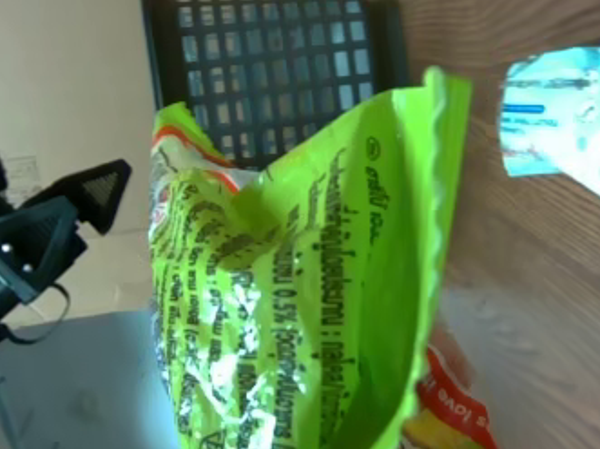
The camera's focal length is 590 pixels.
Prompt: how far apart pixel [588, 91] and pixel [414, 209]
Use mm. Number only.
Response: 260

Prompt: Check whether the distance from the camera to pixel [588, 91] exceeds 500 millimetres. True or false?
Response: False.

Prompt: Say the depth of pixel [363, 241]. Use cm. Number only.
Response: 7.2

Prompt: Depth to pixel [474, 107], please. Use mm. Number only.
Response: 509

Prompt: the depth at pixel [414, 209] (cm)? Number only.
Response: 7.5

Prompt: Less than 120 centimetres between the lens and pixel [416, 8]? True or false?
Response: True.

